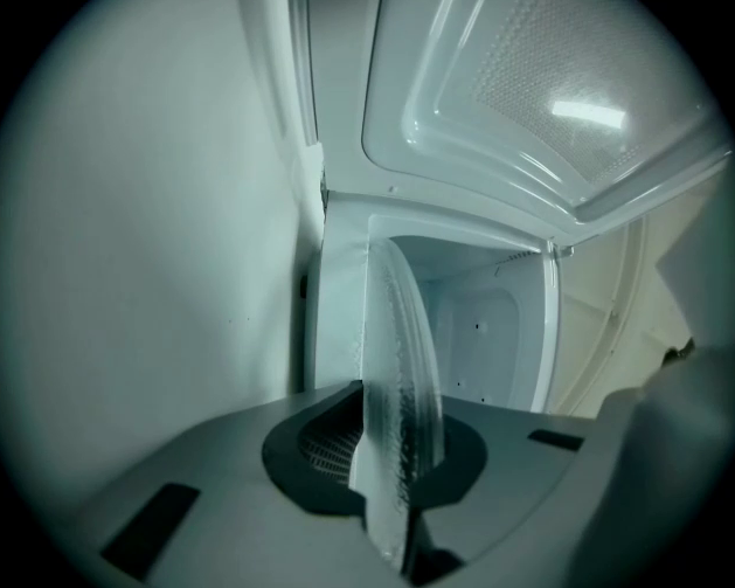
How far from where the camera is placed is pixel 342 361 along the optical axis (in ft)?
0.32

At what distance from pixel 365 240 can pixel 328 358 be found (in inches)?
2.91

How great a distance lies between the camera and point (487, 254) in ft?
0.58

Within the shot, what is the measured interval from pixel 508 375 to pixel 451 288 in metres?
0.17

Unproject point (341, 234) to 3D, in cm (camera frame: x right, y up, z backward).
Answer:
(-1.6, 3.6, -10.4)

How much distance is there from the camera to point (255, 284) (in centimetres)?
6.9

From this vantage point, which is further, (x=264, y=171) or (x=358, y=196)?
(x=358, y=196)

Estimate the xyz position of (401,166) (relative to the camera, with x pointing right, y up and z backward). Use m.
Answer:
(0.017, 0.063, -0.075)

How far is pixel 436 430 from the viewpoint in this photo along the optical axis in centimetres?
5.8

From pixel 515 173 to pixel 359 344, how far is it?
0.13 meters

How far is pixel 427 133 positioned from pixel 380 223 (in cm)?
6.5

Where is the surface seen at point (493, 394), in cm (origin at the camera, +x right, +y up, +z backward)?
(16.5, -13.2, -18.3)

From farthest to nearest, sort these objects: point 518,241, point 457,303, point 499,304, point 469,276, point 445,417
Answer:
point 457,303
point 469,276
point 499,304
point 518,241
point 445,417

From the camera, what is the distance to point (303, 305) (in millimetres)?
136

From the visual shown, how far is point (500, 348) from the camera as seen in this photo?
0.608 feet

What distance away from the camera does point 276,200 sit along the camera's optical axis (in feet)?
0.25

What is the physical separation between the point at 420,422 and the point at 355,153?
0.407 feet

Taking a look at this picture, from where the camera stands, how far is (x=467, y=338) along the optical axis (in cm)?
26.4

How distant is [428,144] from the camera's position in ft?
0.21

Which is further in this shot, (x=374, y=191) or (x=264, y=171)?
(x=374, y=191)

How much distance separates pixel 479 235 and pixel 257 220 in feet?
0.48

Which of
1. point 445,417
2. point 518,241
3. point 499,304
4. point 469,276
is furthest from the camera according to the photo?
point 469,276

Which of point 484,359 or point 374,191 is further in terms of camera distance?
point 484,359
